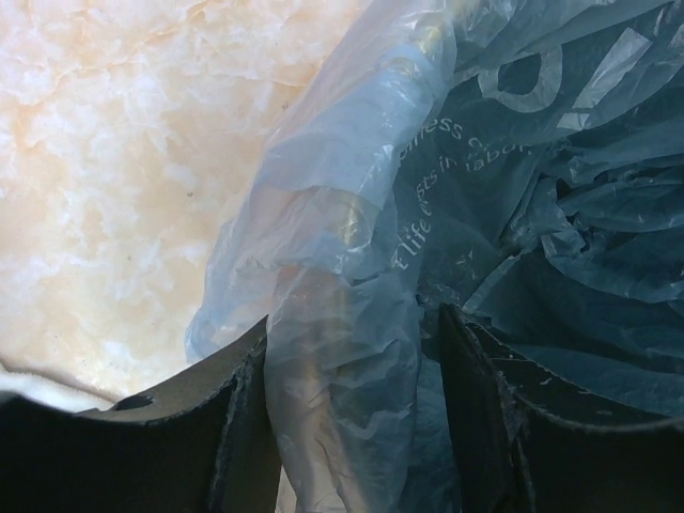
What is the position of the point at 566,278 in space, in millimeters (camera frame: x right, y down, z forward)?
(154, 15, 307)

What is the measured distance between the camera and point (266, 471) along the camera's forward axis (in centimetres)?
10.8

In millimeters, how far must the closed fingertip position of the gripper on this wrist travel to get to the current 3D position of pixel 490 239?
198

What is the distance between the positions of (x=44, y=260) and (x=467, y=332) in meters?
0.326

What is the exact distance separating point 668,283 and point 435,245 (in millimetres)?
129

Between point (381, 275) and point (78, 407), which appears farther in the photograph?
point (78, 407)

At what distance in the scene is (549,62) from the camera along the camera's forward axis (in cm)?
18.1

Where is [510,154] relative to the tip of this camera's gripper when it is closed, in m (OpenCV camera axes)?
(0.084, -0.075, 0.100)

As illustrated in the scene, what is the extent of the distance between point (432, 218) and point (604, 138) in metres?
0.096

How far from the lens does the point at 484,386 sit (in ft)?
0.296

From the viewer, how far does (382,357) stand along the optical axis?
0.098 m

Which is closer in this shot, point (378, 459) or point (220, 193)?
point (378, 459)

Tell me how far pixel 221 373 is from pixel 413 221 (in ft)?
0.548

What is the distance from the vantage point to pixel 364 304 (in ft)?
0.320

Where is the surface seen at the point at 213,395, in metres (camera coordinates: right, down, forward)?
(-0.022, 0.024, 0.079)

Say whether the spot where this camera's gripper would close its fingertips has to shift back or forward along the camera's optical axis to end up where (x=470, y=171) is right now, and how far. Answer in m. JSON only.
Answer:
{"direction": "forward", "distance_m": 0.115}

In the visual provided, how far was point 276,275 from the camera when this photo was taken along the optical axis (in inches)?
4.23

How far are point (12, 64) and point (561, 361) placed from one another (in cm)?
42.5

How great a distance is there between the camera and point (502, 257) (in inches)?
13.20

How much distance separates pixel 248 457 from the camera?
9.2 cm

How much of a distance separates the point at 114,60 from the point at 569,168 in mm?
327

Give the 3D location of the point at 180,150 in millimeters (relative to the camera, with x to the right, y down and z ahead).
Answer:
(-122, -80, 355)

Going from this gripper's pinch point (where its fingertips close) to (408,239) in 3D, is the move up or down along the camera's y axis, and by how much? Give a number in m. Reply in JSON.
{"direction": "up", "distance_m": 0.028}

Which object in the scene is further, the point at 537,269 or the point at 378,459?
the point at 537,269

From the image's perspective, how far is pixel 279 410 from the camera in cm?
10.3

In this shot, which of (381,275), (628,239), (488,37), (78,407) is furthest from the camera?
(78,407)

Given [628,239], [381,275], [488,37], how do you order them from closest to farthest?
[381,275]
[488,37]
[628,239]
